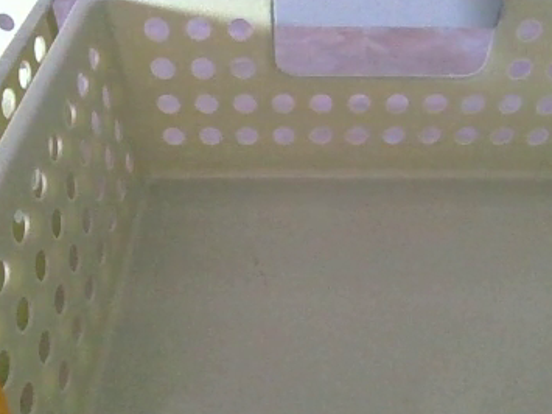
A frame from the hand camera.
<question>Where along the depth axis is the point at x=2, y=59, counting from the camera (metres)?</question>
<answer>0.178 metres</answer>
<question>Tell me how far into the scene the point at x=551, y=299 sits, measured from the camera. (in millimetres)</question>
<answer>211 millimetres</answer>
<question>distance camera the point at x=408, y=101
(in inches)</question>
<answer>9.4 inches</answer>
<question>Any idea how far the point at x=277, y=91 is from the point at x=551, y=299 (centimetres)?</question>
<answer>12.7 centimetres</answer>
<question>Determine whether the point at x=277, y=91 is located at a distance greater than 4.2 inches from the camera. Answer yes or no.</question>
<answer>Yes</answer>
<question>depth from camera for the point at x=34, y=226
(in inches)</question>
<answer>6.6 inches</answer>
